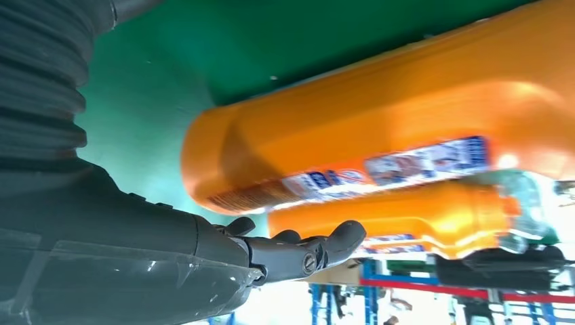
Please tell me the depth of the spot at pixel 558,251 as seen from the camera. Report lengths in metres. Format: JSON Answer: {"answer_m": 0.604}
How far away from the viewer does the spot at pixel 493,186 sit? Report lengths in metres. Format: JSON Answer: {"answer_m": 0.294}
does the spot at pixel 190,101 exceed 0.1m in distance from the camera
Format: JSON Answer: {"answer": true}
